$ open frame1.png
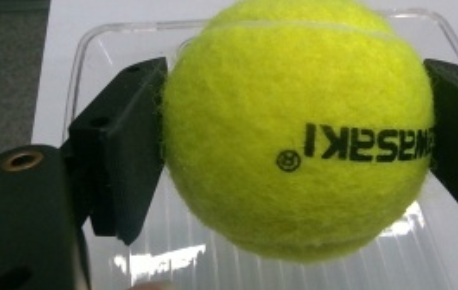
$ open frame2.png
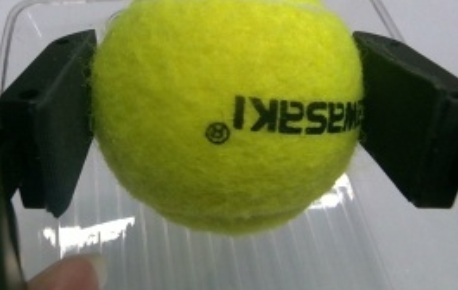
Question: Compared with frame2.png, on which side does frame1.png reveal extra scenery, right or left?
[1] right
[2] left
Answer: [2]

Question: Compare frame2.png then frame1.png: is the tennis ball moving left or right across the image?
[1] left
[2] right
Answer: [2]

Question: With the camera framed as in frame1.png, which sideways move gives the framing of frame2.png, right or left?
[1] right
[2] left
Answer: [1]

